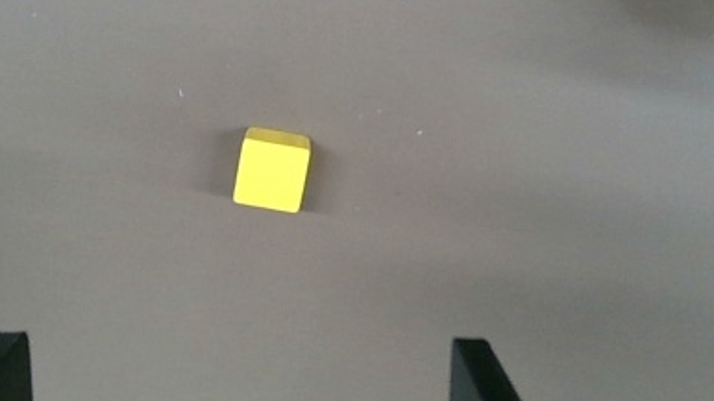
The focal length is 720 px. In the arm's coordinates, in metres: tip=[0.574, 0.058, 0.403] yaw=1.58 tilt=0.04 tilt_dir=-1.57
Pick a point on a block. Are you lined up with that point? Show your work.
Block: at (272, 170)
Spot straight below the gripper: (298, 110)
Error right in the picture: about -0.018 m
Error up in the picture: about -0.038 m
Picture right, in the arm's axes = (cos(yaw), sin(yaw)) = (cos(1.58), sin(1.58)) = (-0.009, 1.000)
Picture up, in the arm's axes = (-sin(yaw), cos(yaw)) = (-1.000, -0.009)
Move = error right * picture right + error up * picture up = -0.018 * (-0.009, 1.000) + (-0.038) * (-1.000, -0.009) = (0.038, -0.018) m
Goal = tip + move = (0.574, 0.058) + (0.038, -0.018) = (0.612, 0.040) m
Length of the move = sqrt(0.038^2 + (-0.018)^2) = 0.042 m
Lined up (within 0.02 m)? 0.042 >= 0.02, so no
